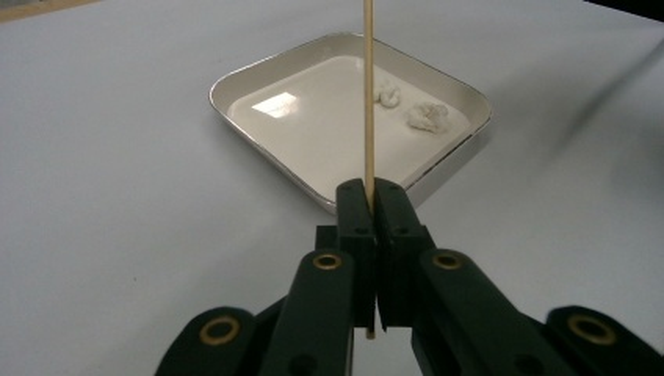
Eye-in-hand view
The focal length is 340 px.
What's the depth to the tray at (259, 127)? 22.6 centimeters
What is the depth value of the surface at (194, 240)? 17.0 centimeters
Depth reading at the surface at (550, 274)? 16.7 centimeters
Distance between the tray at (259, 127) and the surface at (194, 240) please 8.9 centimeters
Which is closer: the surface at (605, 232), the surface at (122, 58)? The surface at (605, 232)
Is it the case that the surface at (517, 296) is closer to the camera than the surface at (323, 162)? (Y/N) Y
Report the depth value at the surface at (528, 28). 35.7 centimeters
